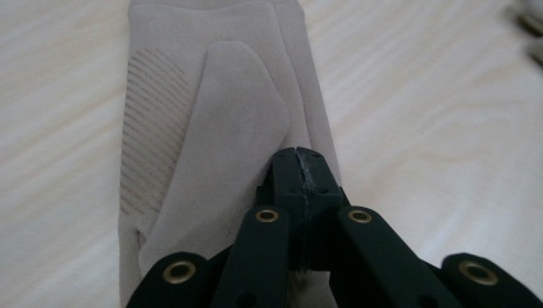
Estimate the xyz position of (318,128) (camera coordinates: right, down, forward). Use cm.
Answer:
(1.9, -1.0, 11.1)

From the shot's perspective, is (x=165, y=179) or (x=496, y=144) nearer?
(x=165, y=179)

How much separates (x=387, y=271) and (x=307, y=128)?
0.07m

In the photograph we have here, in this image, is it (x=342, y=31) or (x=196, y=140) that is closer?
(x=196, y=140)

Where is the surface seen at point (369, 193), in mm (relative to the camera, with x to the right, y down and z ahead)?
(42, 17, 119)

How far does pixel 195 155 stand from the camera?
9.8cm

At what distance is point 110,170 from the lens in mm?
112

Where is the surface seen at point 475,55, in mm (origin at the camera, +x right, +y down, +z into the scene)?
(113, -55, 153)

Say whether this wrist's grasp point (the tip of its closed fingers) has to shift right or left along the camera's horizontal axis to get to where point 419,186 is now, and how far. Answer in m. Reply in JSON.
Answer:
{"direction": "right", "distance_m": 0.055}

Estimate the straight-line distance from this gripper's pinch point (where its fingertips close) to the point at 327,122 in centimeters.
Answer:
2.7

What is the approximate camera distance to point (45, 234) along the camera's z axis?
0.345 ft

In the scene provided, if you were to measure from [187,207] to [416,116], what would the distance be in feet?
0.37

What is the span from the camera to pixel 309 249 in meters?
0.08

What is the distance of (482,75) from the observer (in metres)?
0.15

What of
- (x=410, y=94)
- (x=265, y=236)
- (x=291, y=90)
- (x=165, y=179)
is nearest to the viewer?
(x=265, y=236)

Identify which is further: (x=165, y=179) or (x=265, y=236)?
(x=165, y=179)

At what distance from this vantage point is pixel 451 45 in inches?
6.11

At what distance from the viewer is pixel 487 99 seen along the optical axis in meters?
0.14

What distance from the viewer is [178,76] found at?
0.12m

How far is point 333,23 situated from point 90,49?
13.0 cm

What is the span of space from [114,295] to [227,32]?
0.397 feet

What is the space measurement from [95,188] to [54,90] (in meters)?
0.06

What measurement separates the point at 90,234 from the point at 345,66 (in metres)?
0.14

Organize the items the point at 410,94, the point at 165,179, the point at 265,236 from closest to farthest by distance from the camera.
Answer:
the point at 265,236 → the point at 165,179 → the point at 410,94

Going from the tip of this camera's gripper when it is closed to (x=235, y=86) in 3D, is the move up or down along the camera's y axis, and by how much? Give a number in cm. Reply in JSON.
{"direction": "up", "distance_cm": 3.5}

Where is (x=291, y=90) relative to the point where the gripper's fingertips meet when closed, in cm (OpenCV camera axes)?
(-0.1, -3.5, 0.7)

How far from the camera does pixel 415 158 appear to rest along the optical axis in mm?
126
